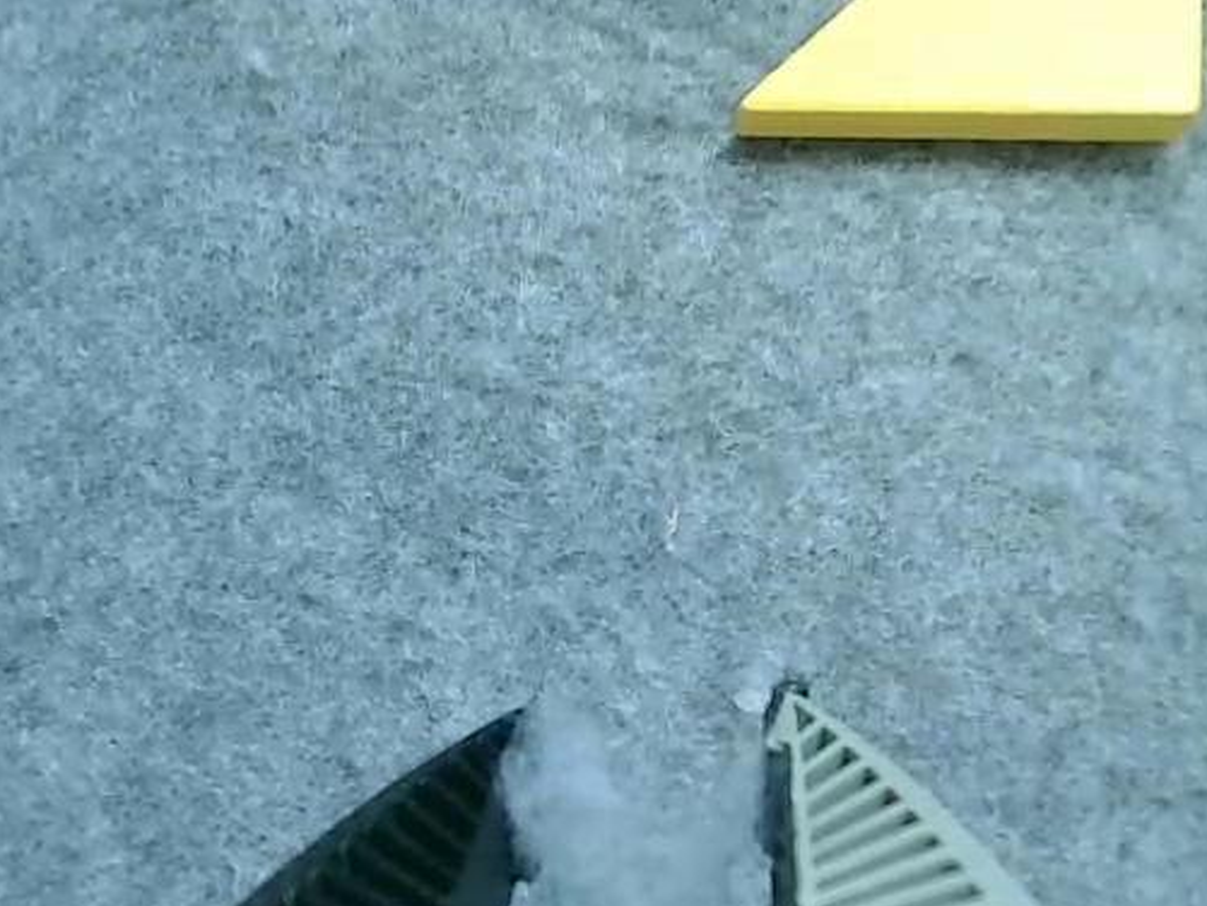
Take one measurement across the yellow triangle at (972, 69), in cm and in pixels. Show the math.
Actual size ≈ 6.2 cm
Edge pixels: (774, 69), (1203, 69)
Size in the image = 1203 − 774 = 429 px
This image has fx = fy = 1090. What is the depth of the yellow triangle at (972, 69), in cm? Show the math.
Depth = focal length × actual size / size in the image = 1090 × 6.2 / 429 = 15.8 cm
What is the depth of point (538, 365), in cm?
17.6
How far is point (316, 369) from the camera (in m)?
0.180
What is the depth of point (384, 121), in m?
0.183
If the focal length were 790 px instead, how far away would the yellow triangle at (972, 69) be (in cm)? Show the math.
Depth = focal length × actual size / size in the image = 790 × 6.2 / 429 = 11.4 cm
